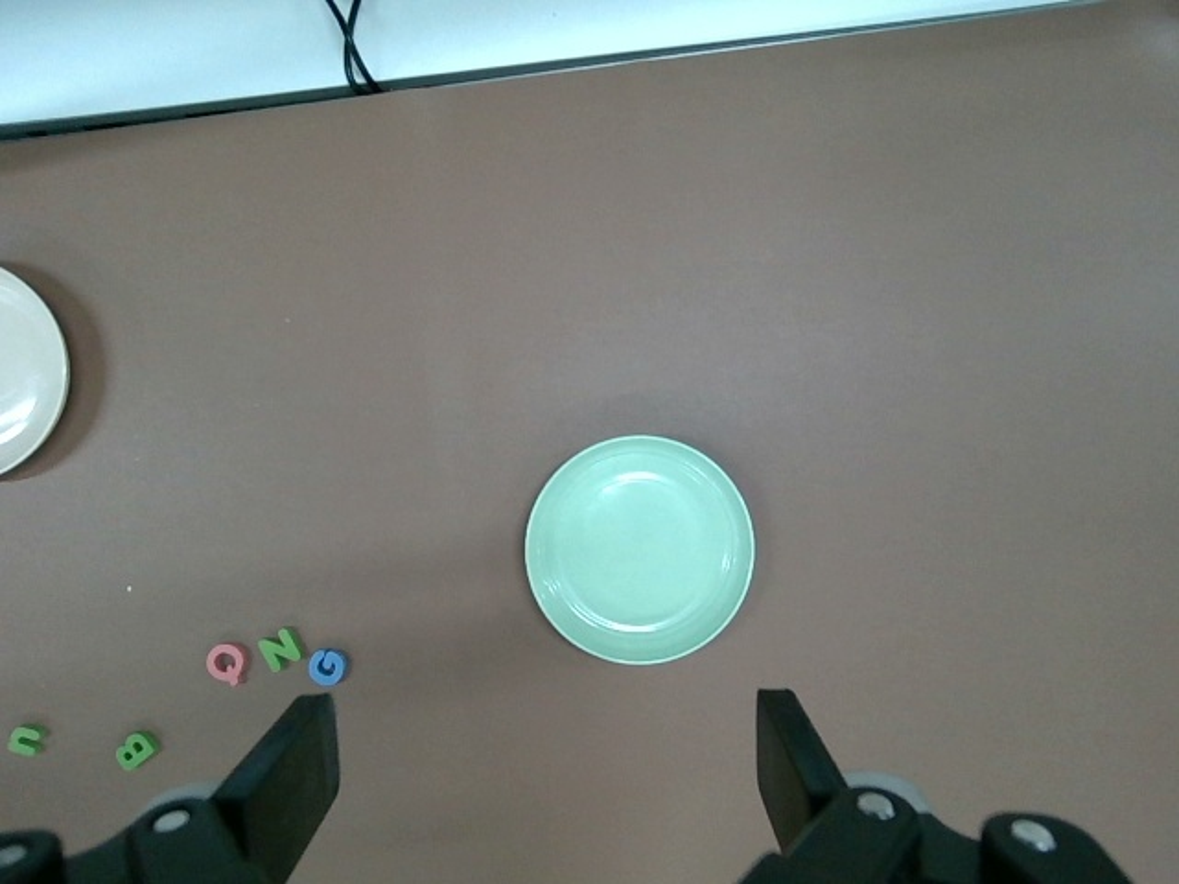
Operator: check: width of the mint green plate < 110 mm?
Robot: No
